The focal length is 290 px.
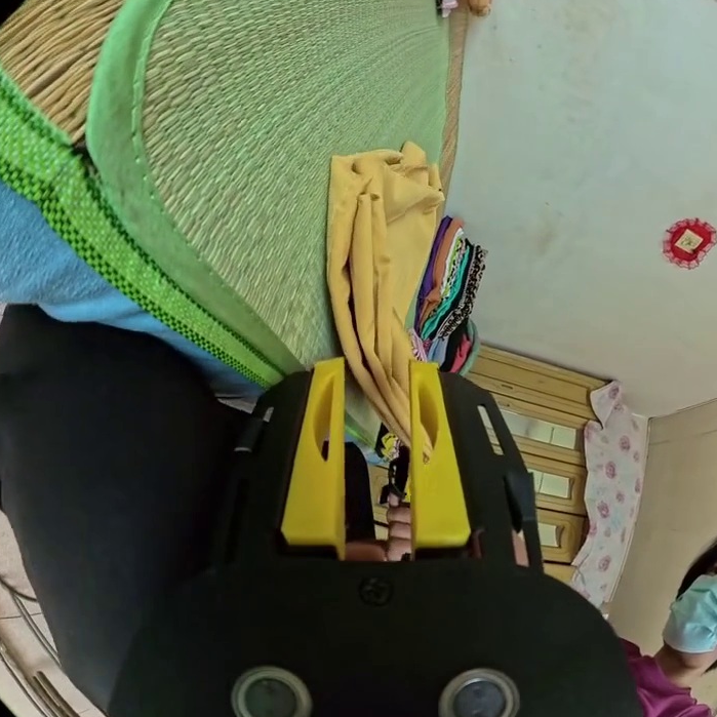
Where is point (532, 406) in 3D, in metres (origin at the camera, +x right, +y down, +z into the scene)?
(1.485, 0.401, 2.170)

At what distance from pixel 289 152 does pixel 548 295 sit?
6.414 feet

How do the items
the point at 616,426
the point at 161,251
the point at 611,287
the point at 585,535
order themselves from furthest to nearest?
1. the point at 616,426
2. the point at 585,535
3. the point at 611,287
4. the point at 161,251

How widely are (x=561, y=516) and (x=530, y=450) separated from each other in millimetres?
665

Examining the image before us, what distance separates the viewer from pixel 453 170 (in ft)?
3.678

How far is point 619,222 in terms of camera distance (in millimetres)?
917

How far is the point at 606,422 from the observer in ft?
6.490

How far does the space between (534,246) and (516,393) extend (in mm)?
1345

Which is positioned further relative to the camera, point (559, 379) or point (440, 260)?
point (559, 379)

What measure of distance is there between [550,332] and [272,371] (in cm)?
232.7

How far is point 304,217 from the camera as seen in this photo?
183 mm

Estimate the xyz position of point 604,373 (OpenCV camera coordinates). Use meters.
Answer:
(2.262, 0.117, 2.068)

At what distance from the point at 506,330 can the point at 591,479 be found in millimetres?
1493

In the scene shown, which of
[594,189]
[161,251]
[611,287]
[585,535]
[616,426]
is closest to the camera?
[161,251]

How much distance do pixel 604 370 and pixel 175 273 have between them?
118.29 inches

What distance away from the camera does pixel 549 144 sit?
0.801 meters

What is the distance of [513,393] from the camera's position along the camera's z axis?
2.233 meters

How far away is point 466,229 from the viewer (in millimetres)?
1422

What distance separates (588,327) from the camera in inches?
66.14

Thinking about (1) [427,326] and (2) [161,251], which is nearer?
(2) [161,251]

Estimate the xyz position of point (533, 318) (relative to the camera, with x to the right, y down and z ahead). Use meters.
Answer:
(1.278, -0.305, 1.870)

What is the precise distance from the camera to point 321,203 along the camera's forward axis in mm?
201

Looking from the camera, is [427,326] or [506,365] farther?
[506,365]
